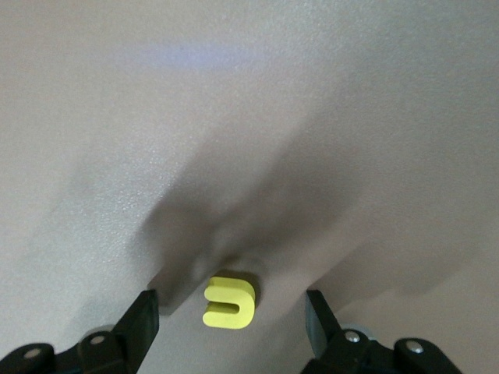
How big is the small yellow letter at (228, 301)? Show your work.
True size ≈ 2.5 cm
Edges: (226, 328), (231, 278)
Size in pixels = √((231 − 226)² + (328 − 278)²) = 50 px
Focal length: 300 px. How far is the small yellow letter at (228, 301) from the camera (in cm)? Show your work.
Distance = focal length × true size ÷ size in pixels = 300 × 2.5 ÷ 50 = 15.0 cm
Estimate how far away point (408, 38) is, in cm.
11.2
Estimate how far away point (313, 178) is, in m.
0.129
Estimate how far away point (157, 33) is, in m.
0.116
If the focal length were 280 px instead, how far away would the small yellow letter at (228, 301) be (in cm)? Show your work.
Distance = focal length × true size ÷ size in pixels = 280 × 2.5 ÷ 50 = 14.0 cm
